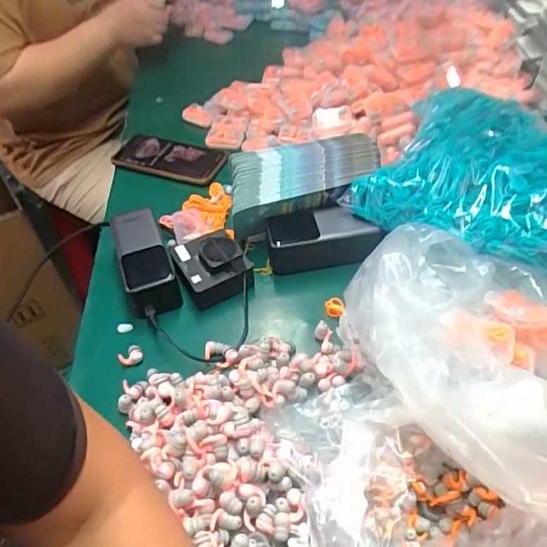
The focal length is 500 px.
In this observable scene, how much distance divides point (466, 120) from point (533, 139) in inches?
2.92

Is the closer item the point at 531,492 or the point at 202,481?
the point at 531,492

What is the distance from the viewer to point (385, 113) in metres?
0.673

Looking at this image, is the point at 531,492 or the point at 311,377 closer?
the point at 531,492

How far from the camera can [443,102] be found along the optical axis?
0.581 metres

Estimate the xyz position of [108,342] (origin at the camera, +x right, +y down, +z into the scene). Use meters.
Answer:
(-0.178, 0.075, 0.534)

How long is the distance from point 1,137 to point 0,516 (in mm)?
1024

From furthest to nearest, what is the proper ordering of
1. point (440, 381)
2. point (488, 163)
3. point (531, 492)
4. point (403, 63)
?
point (403, 63)
point (488, 163)
point (440, 381)
point (531, 492)

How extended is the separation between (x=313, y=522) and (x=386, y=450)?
0.278 feet

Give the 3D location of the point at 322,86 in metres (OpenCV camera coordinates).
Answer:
(0.067, -0.257, 0.682)

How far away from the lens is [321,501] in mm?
370

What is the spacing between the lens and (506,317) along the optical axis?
0.407 metres

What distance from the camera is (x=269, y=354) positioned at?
0.500m

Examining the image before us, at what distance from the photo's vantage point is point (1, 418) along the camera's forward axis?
0.230 meters

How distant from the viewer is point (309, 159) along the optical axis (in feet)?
1.926

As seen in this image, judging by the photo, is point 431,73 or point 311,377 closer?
point 311,377

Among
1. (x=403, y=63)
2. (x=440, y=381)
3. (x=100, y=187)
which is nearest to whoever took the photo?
(x=440, y=381)

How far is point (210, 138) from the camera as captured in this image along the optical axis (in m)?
0.749

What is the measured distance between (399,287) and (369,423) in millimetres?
113

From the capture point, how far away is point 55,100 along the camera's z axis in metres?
1.026

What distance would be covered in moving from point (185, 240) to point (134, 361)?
15.3cm

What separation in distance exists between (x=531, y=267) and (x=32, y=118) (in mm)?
985

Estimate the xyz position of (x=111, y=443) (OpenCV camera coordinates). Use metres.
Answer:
(-0.095, 0.100, 0.292)
